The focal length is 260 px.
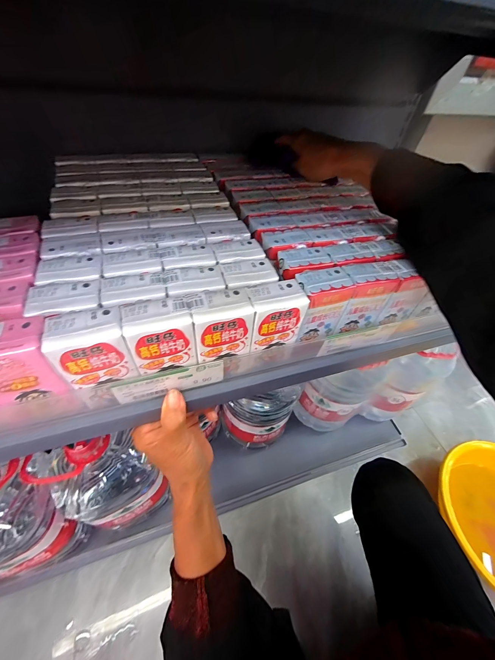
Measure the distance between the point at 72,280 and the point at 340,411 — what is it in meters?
0.530

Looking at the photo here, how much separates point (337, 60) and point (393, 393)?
621 millimetres

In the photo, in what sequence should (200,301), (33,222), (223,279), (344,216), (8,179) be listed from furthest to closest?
(8,179) > (344,216) > (33,222) > (223,279) > (200,301)

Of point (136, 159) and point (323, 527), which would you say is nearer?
point (136, 159)

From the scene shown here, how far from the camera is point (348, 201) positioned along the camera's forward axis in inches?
14.36

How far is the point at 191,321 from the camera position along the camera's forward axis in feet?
0.655

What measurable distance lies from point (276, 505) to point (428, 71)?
939mm

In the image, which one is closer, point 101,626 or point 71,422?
point 71,422

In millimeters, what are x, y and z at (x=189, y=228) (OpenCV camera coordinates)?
(-63, -109, 284)

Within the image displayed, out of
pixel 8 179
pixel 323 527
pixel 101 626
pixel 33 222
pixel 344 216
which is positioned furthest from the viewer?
pixel 323 527

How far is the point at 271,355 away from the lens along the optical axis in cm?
26.7

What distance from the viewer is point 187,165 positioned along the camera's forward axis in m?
0.398

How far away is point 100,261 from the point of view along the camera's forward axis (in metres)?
0.234

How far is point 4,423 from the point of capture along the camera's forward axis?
0.213 meters

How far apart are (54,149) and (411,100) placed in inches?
24.51

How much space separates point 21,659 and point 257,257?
33.75 inches

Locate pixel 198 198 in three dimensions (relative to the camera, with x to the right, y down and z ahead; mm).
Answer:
(-61, -166, 332)

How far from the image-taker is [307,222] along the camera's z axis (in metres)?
0.313

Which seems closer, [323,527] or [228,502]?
[228,502]

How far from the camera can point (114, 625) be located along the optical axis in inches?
20.73

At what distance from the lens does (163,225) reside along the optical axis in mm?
283

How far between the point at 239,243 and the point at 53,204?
0.214 metres

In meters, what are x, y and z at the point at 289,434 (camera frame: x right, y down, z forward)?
(0.106, 0.261, 0.660)
